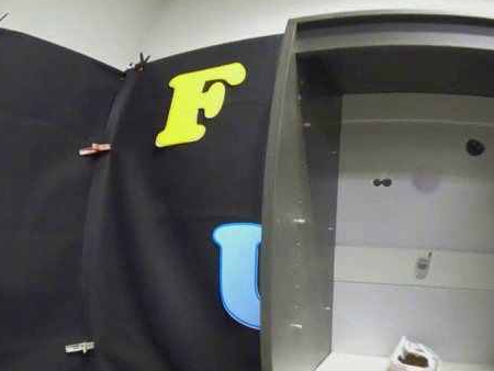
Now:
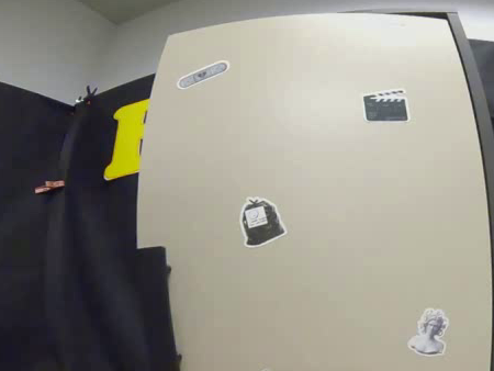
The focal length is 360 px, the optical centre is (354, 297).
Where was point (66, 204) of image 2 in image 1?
[111, 169]
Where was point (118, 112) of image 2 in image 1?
[173, 80]
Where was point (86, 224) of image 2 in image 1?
[131, 190]
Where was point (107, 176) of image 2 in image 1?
[158, 142]
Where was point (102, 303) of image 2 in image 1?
[143, 272]
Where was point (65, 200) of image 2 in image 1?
[110, 164]
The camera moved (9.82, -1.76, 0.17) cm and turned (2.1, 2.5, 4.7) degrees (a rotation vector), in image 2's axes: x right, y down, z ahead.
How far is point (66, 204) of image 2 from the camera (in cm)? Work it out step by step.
In image 1: (111, 169)
Lens distortion: too large to triangulate
Depth by eye: about 84.9 cm
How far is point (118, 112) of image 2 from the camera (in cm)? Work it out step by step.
In image 1: (173, 80)
Lens distortion: too large to triangulate
Depth by eye: about 80.7 cm
